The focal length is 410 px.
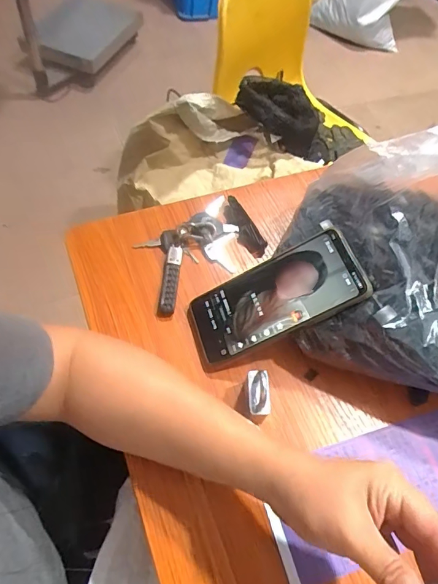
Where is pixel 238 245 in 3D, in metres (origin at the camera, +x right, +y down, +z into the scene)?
(0.023, -0.054, 0.484)

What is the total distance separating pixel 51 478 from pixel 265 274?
348 millimetres

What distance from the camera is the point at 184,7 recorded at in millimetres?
1926

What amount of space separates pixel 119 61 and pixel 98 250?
1412mm

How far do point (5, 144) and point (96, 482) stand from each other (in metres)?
1.242

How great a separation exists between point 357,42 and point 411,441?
1.955m

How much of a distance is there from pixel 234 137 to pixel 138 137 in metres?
0.216

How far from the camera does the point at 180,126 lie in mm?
819

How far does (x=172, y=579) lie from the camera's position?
0.320 m

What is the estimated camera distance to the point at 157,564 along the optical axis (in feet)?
1.070

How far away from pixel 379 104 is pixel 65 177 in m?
1.283

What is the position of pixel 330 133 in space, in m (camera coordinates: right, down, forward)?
(0.300, -0.425, 1.107)

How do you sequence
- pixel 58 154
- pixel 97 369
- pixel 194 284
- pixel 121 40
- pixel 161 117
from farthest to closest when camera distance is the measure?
pixel 121 40, pixel 58 154, pixel 161 117, pixel 194 284, pixel 97 369

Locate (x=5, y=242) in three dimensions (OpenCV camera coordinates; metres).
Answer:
(-0.666, -0.154, 1.289)

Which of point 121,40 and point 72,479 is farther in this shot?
point 121,40

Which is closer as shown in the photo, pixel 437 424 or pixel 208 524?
pixel 208 524

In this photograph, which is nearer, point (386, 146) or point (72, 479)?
point (386, 146)

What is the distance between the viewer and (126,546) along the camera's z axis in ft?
1.358

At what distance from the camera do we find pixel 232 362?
1.302 ft

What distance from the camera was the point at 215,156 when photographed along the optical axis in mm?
912

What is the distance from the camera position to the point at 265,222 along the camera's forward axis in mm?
511

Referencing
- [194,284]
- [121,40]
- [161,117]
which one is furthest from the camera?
[121,40]

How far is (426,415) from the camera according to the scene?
404mm
